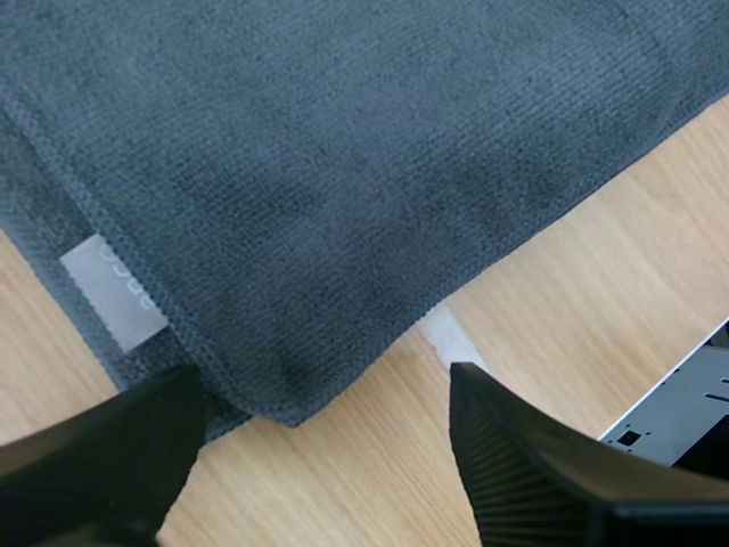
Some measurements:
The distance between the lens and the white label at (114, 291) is 0.12 metres.
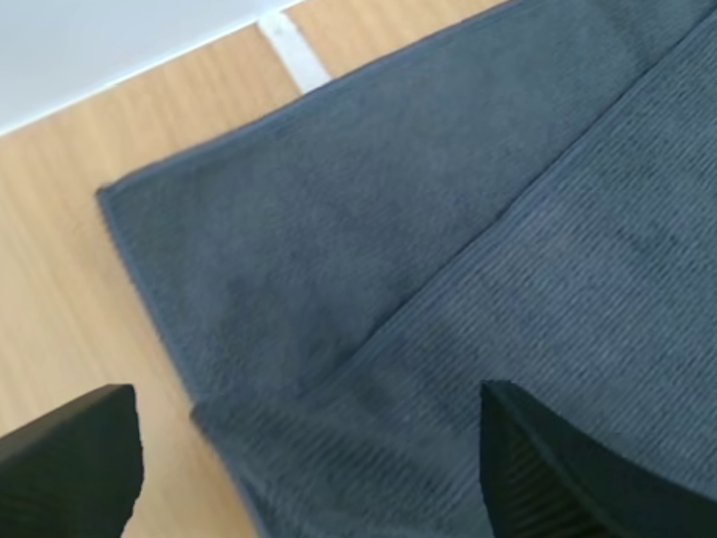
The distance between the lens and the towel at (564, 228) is 0.19 metres.
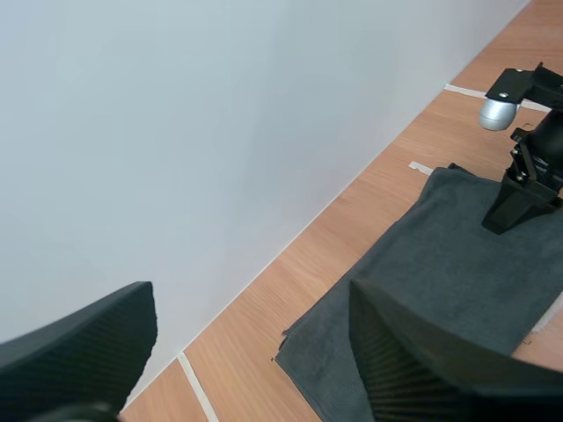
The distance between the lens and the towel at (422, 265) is 0.42 metres.
